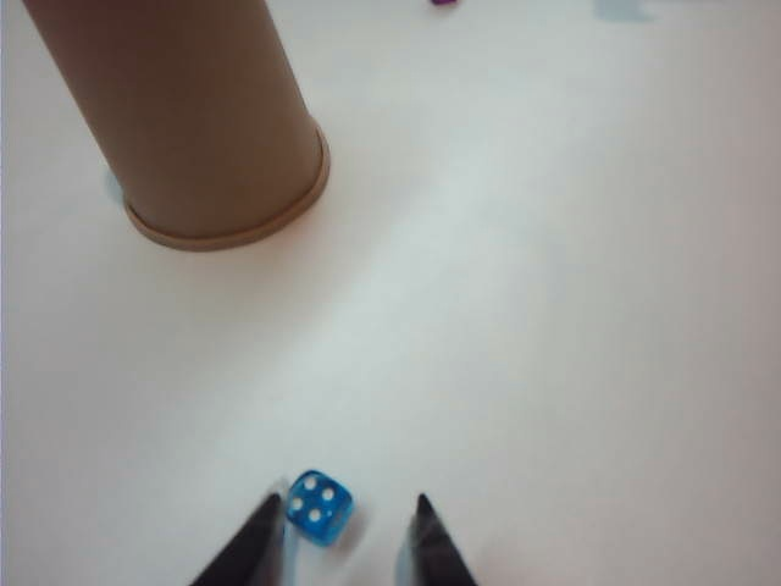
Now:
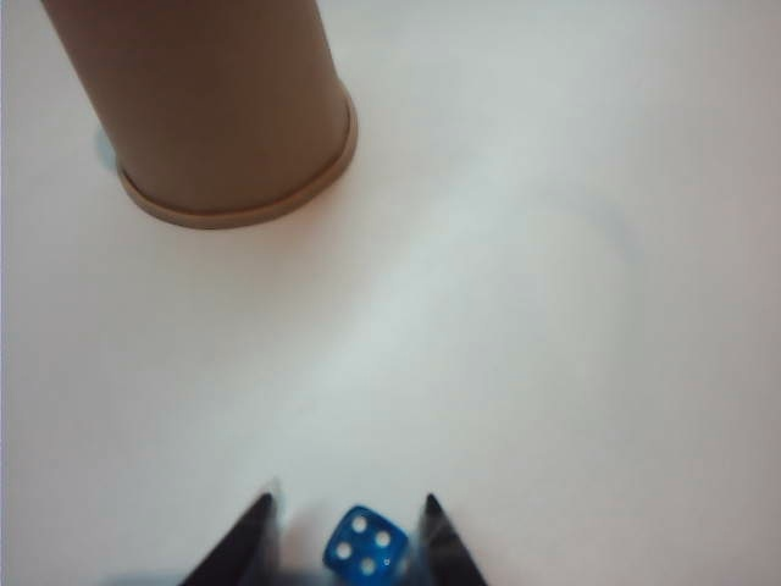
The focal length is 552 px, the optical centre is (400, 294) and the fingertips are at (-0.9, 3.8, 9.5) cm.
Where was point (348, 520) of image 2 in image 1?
[302, 481]
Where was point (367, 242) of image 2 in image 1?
[336, 260]
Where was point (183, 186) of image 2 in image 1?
[178, 215]
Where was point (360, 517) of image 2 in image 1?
[312, 478]
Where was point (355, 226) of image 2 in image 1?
[326, 246]
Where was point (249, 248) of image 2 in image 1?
[234, 267]
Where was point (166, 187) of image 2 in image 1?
[163, 217]
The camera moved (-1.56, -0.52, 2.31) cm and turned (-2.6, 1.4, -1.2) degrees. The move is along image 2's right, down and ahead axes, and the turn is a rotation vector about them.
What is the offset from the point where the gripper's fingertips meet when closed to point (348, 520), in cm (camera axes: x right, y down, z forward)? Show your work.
Same point in image 1: (302, 481)
Lens distortion: small
With the camera's turn undone = (302, 481) rotated by (2.6, -1.4, 1.2) degrees = (286, 452)
Disparity in y = 452 - 520 = -68 px
Pixels from centre = 452 - 294 = 158 px
Depth = (focal length * move down - pixels from centre * move ahead) / disparity = (552 * (-0.52) - 158 * 2.31) / (-68) = (-287.04 - 364.98) / (-68) = -652.02 / (-68) = 9.6 cm
Right of the camera = (x - centre x) * depth / focal length = (348 - 400) * 9.6 / 552 = -0.9 cm
Down from the camera = (y - centre y) * depth / focal length = (520 - 294) * 9.6 / 552 = 3.9 cm
Offset = (right, down, depth) - fingertips = (-0.9, 3.9, 9.6) - (-0.9, 3.8, 9.5) = (0.0, 0.1, 0.1) cm
Is that point where the fingertips would close? yes
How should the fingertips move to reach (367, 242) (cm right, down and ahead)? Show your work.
Same point in image 1: (336, 260)
Lens distortion: small
With the camera's turn undone = (336, 260) rotated by (2.6, -1.4, 1.2) degrees = (323, 233)
Disparity in x = 323 - 367 = -44 px
Pixels from centre = 323 - 400 = -77 px
Depth = (focal length * move right - pixels from centre * move ahead) / disparity = (552 * (-1.56) - (-77) * 2.31) / (-44) = (-861.12 - (-177.87)) / (-44) = -683.25 / (-44) = 15.5 cm
Right of the camera = (x - centre x) * depth / focal length = (367 - 400) * 15.5 / 552 = -0.9 cm
Down from the camera = (y - centre y) * depth / focal length = (242 - 294) * 15.5 / 552 = -1.5 cm
Offset = (right, down, depth) - fingertips = (-0.9, -1.5, 15.5) - (-0.9, 3.8, 9.5) = (0.0, -5.3, 6.0) cm
Is that point where the fingertips would close? no
